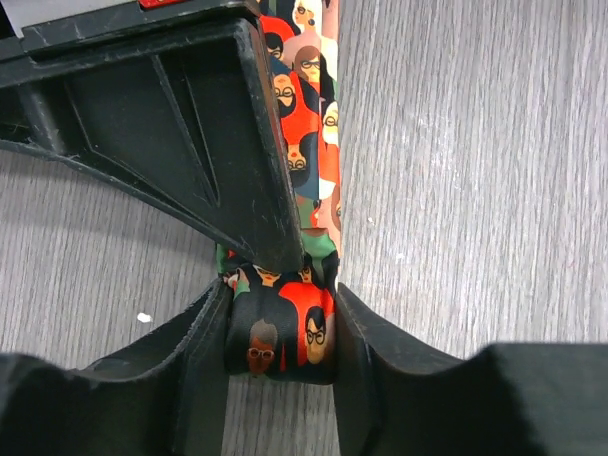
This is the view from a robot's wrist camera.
In this image, how far are the gripper's fingertips from the small roll at (279, 340) in centimeters? Just the number. Answer: 3.0
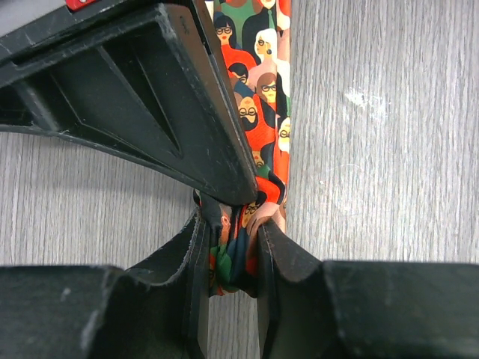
In this image, how far are the gripper's fingertips from the bright red-orange printed fabric necktie at (258, 83) in centimeters? Just the number. Answer: 6.6
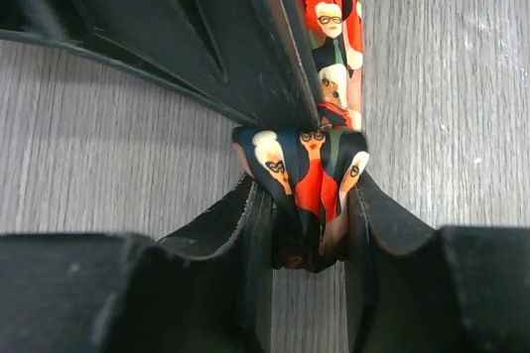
In this image, how far are the gripper's fingertips from the small roll at (303, 169) in centimeters? Just the number. Answer: 4.1
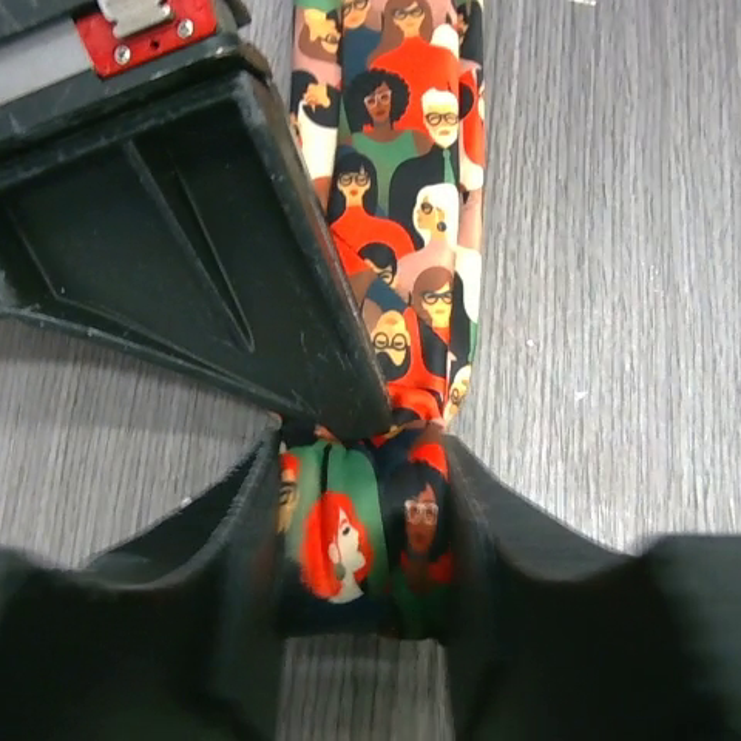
In this image, how far are the gripper's fingertips from the small roll at (363, 541) in centimeters? Just the number. Answer: 3.5
